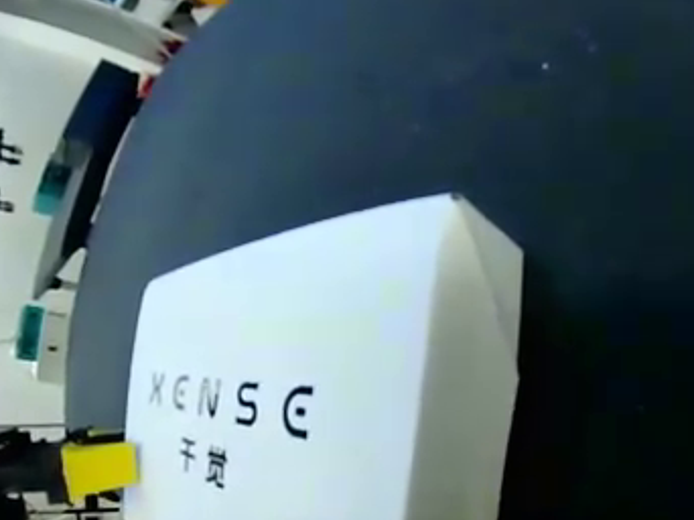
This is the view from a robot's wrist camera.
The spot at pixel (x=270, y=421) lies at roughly 119 mm from the camera.
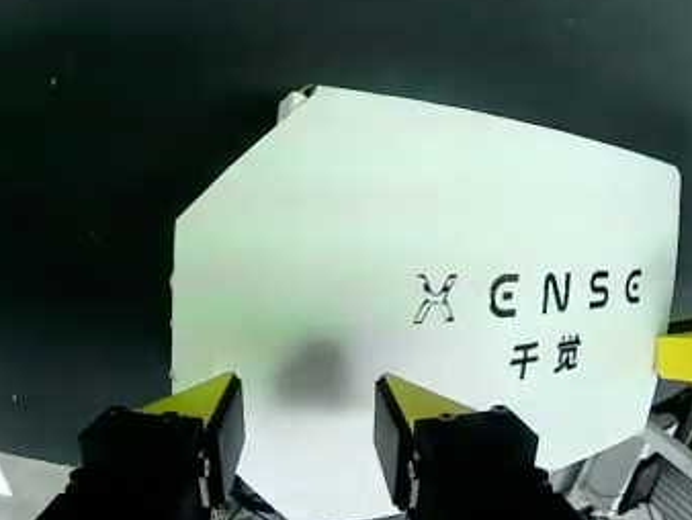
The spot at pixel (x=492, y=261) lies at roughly 143 mm from the camera.
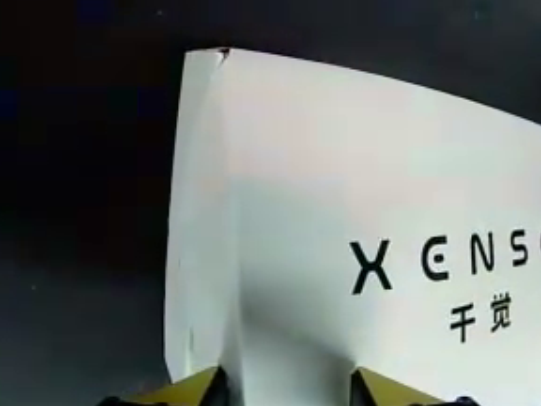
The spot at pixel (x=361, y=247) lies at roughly 110 mm from the camera.
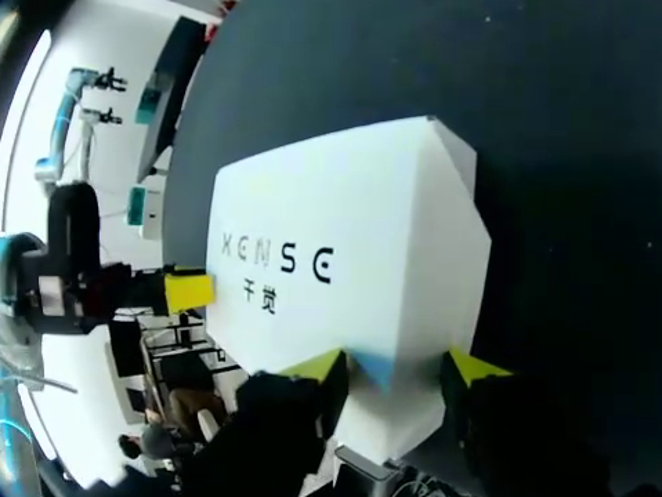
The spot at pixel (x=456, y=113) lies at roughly 125 mm from the camera.
